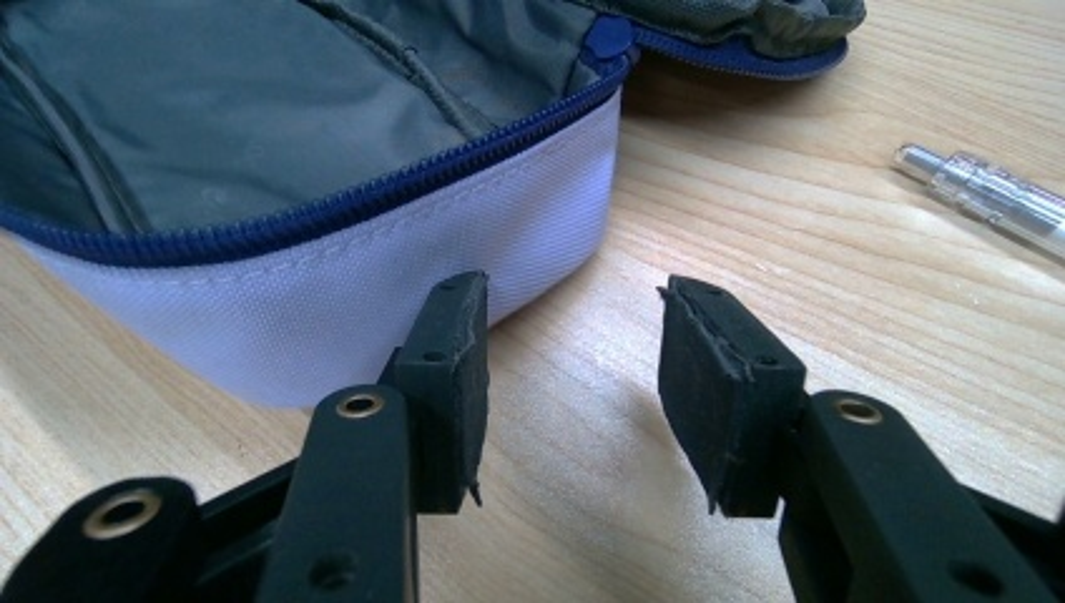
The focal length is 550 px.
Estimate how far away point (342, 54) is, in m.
0.168
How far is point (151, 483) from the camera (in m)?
0.056
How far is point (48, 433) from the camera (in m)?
0.117
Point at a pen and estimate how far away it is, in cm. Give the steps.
Position in the image: (993, 194)
Endpoints: (975, 216), (998, 169)
Apparent size = sqrt((998 - 975)^2 + (216 - 169)^2) = 52 px
Real size ≈ 1.2 cm
Depth = focal length * real size / apparent size = 550 * 1.2 / 52 = 12.7 cm
